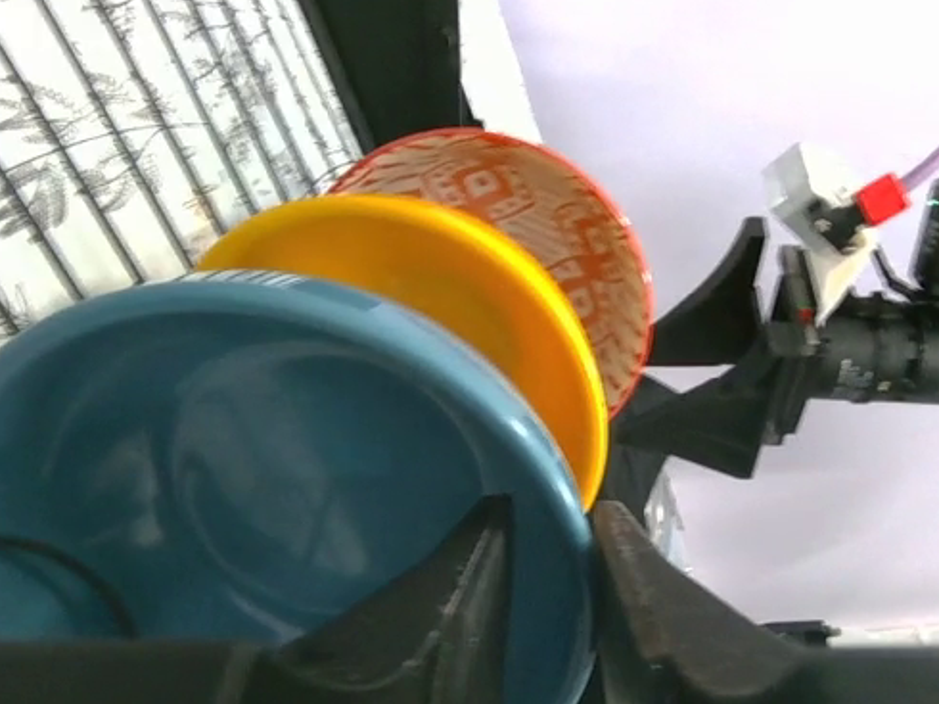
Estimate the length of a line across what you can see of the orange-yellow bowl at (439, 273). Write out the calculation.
Actual size: about 8.6 cm
Edges: (279, 205), (606, 409)
Size in pixels = sqrt((606 - 279)^2 + (409 - 205)^2) = 385 px
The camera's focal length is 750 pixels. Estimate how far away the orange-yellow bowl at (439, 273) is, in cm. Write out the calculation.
Distance = focal length * actual size / size in pixels = 750 * 8.6 / 385 = 16.8 cm
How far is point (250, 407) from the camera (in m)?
0.159
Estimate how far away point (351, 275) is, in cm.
17.5
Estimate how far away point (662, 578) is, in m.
0.100
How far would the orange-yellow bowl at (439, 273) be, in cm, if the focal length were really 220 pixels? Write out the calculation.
Distance = focal length * actual size / size in pixels = 220 * 8.6 / 385 = 4.9 cm
